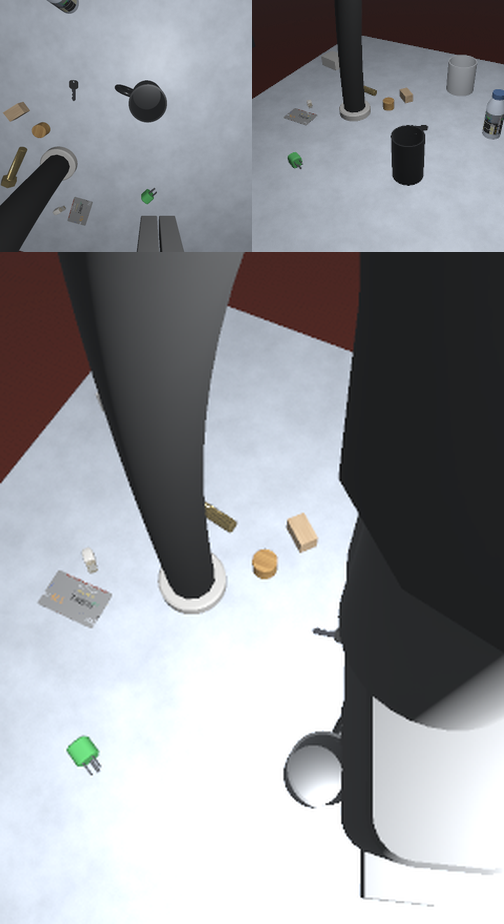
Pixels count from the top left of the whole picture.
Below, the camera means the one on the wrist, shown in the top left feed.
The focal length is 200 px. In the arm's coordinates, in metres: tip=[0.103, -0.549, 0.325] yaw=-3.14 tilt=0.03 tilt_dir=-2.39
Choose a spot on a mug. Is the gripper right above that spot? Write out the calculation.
Mug: pixel (145, 100)
Where the gripper would land: (146, 102)
Offset right in the picture ~ -0.003 m
Offset up in the picture ~ 0.004 m
Picture right, in the arm's axes = (cos(yaw), sin(yaw)) = (cos(-3.14), sin(-3.14)) = (-1.000, -0.002)
Picture up, in the arm's axes = (-sin(yaw), cos(yaw)) = (0.002, -1.000)
Move = offset right * picture right + offset up * picture up = -0.003 * (-1.000, -0.002) + 0.004 * (0.002, -1.000) = (0.003, -0.004) m
New position = tip + move = (0.103, -0.549) + (0.003, -0.004) = (0.106, -0.553) m
Length of the move = sqrt(0.003**2 + (-0.004)**2) = 0.005 m
Lined up (within 0.02 m)? 0.005 < 0.02, so yes
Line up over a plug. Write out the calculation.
Plug: pixel (148, 196)
Where the gripper would land: (146, 102)
Offset right in the picture ~ 0.003 m
Offset up in the picture ~ -0.244 m
Picture right, in the arm's axes = (cos(yaw), sin(yaw)) = (cos(-3.14), sin(-3.14)) = (-1.000, -0.002)
Picture up, in the arm's axes = (-sin(yaw), cos(yaw)) = (0.002, -1.000)
Move = offset right * picture right + offset up * picture up = 0.003 * (-1.000, -0.002) + (-0.244) * (0.002, -1.000) = (-0.003, 0.244) m
New position = tip + move = (0.103, -0.549) + (-0.003, 0.244) = (0.100, -0.305) m
Length of the move = sqrt((-0.003)**2 + 0.244**2) = 0.244 m
Lined up to begin with (within 0.02 m)? 0.244 >= 0.02, so no
